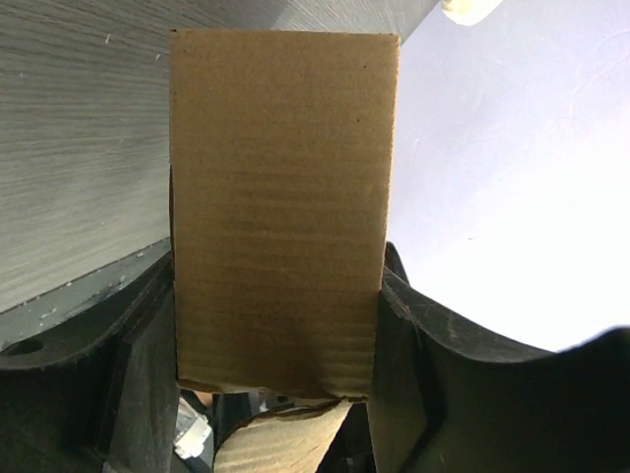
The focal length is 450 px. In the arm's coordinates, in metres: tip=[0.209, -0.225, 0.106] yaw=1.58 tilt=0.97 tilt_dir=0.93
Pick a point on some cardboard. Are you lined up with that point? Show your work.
Cardboard: pixel (282, 115)
Spot straight below the gripper: (72, 80)
Offset right in the picture ≈ 0.024 m
Offset up in the picture ≈ 0.051 m (as if seen from straight overhead; perspective puts the point's pixel below the landing spot)
Picture right, in the arm's axes = (cos(yaw), sin(yaw)) = (cos(1.58), sin(1.58)) = (-0.009, 1.000)
Picture up, in the arm's axes = (-sin(yaw), cos(yaw)) = (-1.000, -0.009)
Move = offset right × picture right + offset up × picture up = 0.024 × (-0.009, 1.000) + 0.051 × (-1.000, -0.009) = (-0.051, 0.024) m
Goal = tip + move = (0.209, -0.225) + (-0.051, 0.024) = (0.158, -0.201) m
Distance to move = √((-0.051)² + 0.024²) = 0.056 m
Lined up (within 0.02 m)? 0.056 ≥ 0.02, so no
